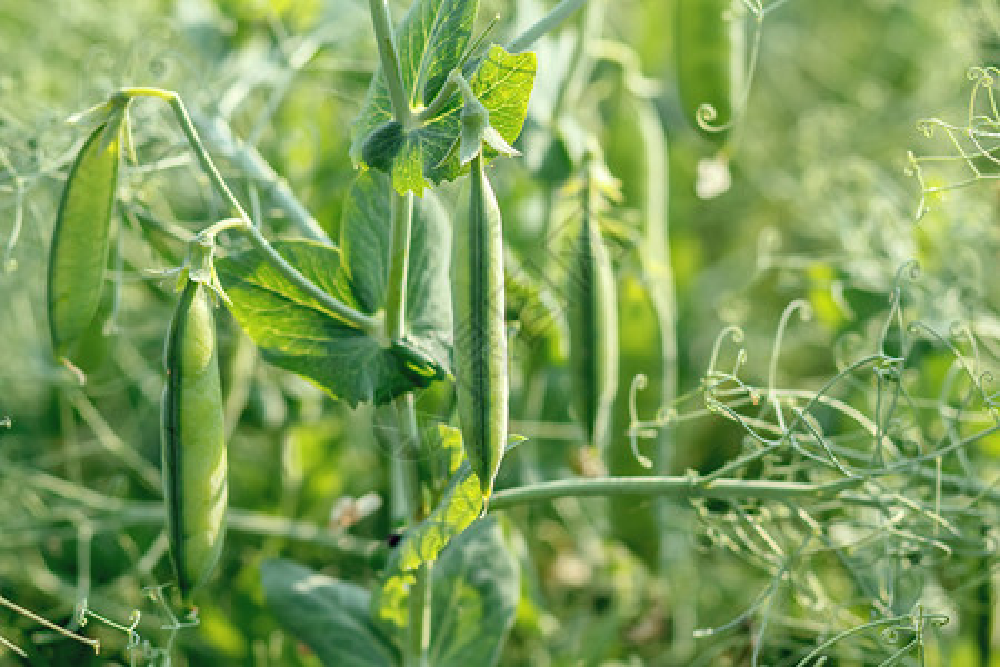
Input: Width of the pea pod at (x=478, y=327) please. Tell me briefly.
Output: Maybe 0.4 inches.
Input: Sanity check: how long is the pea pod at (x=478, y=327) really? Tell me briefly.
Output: 2.7 inches end to end.
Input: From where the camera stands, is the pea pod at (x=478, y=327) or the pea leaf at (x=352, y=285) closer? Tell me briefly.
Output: Should be the pea pod.
